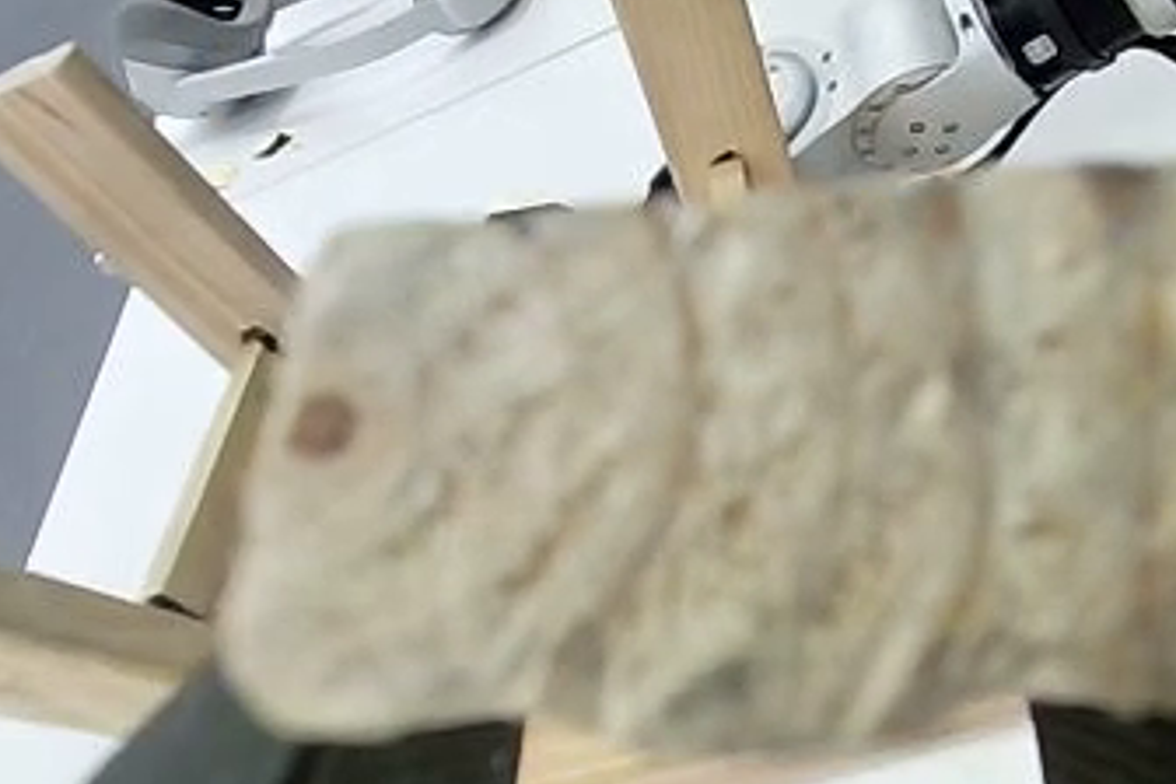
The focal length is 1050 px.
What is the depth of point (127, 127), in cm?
29.9
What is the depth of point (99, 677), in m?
0.20
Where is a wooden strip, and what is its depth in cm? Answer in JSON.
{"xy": [47, 120], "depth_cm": 29.1}
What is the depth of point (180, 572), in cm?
27.3
